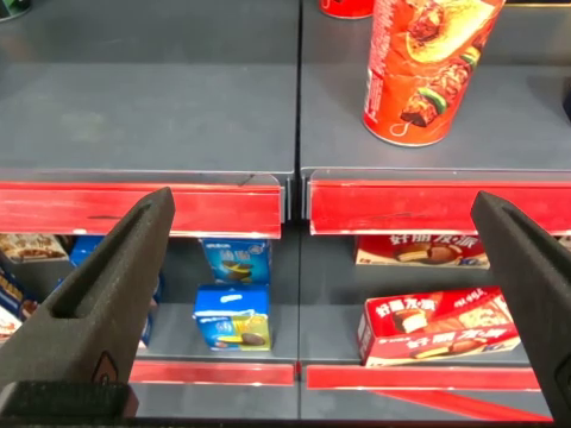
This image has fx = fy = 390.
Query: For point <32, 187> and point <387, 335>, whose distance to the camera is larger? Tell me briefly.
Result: Of point <32, 187> and point <387, 335>, the more remote from the camera is point <387, 335>.
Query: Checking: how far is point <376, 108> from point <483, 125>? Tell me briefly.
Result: Point <376, 108> and point <483, 125> sit about 89 millimeters from each other.
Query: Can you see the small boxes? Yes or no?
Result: Yes.
